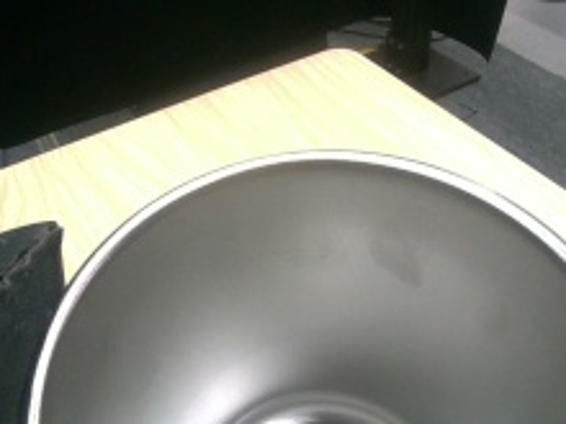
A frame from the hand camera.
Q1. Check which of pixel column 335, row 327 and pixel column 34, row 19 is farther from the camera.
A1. pixel column 34, row 19

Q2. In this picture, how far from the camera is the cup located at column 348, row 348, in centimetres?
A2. 10.3cm

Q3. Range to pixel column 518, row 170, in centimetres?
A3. 41.7cm

